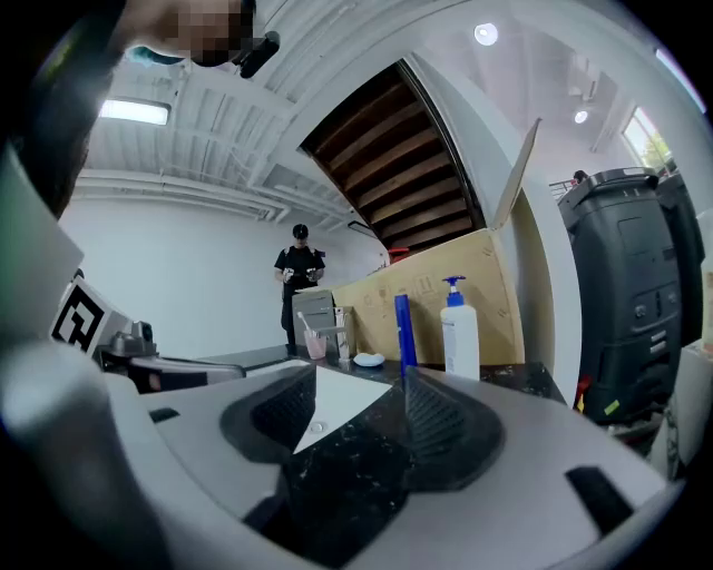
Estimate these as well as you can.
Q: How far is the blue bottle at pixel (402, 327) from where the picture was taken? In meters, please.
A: 0.344
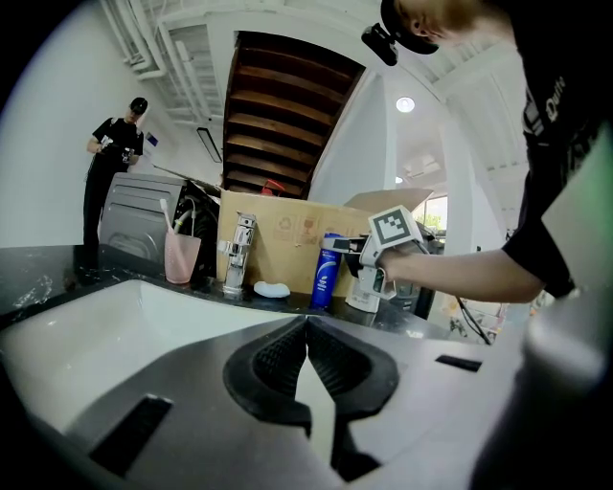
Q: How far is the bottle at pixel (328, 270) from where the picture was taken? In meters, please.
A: 0.346
